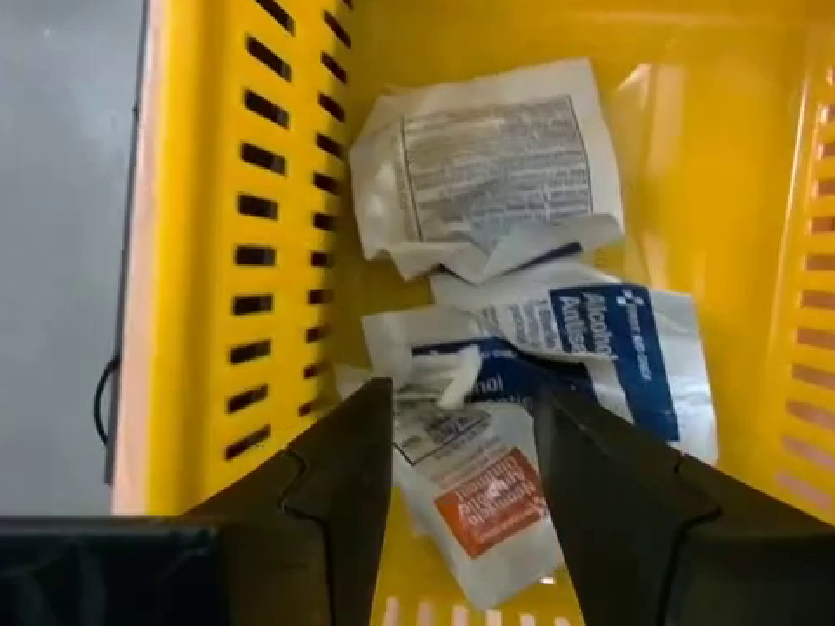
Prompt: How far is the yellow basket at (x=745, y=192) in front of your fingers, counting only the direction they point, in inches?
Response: Close to 0.6 in.

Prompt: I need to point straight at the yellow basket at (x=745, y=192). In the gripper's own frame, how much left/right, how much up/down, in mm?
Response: It's 54 mm to the right and 41 mm up in the gripper's frame.

